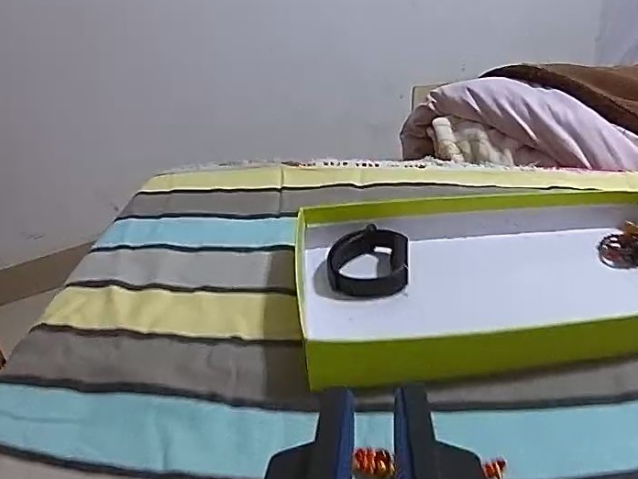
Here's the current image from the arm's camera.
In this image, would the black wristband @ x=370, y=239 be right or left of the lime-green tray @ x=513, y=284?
Left.
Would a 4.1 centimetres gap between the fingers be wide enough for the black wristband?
Nope.
